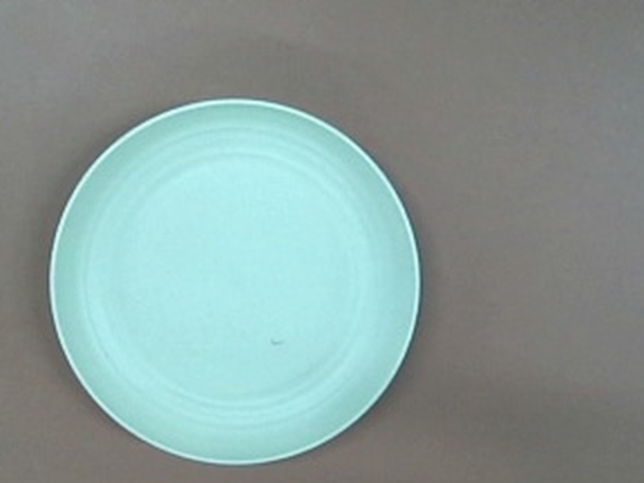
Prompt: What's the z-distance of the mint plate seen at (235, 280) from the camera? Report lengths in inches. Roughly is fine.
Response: 21

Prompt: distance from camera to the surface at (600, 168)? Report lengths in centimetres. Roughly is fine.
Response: 56

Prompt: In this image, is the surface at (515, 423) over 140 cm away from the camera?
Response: No.

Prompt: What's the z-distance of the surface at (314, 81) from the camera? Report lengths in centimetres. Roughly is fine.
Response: 54

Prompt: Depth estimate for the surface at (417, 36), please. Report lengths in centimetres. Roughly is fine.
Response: 54

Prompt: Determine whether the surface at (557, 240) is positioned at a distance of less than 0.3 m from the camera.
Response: No.

